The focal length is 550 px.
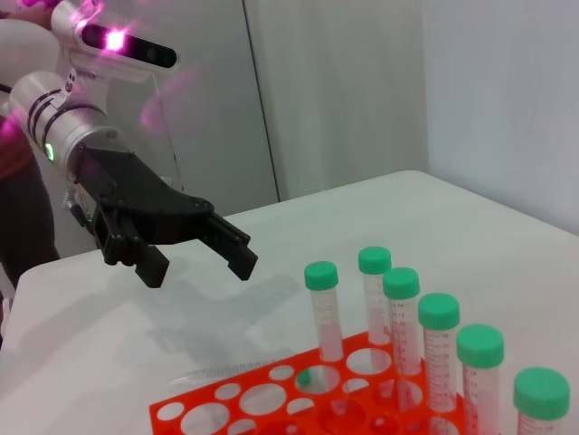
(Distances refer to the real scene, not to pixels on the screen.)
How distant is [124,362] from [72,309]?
14.2 centimetres

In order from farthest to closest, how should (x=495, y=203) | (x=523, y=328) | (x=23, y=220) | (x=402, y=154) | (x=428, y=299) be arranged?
(x=23, y=220)
(x=402, y=154)
(x=495, y=203)
(x=523, y=328)
(x=428, y=299)

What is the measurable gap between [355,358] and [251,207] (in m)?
1.440

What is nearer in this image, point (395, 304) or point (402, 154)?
point (395, 304)

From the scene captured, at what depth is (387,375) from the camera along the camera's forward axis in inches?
12.66

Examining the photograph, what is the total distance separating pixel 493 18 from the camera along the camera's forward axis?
621 millimetres

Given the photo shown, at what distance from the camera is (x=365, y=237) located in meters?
0.653

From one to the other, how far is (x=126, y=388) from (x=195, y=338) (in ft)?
0.255

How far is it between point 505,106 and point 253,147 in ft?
3.721

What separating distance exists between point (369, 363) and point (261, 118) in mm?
1407

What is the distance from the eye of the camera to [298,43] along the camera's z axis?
1.317m

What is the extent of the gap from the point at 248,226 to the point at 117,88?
979mm

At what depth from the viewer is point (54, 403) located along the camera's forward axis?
1.478 feet

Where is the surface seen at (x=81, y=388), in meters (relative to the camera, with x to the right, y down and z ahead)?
(-0.179, 0.142, 0.464)

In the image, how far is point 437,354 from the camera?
0.891 ft

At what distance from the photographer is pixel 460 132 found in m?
0.733

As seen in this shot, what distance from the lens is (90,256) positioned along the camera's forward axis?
72.3 cm

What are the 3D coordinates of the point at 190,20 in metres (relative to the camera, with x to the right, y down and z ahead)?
(-0.290, -0.549, 1.524)

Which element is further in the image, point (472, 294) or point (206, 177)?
point (206, 177)

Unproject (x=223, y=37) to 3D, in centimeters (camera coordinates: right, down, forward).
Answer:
(-20.4, -51.8, 156.9)

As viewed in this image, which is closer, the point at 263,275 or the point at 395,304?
the point at 395,304

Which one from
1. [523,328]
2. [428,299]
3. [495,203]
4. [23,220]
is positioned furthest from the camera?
[23,220]

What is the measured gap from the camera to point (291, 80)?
1.419m
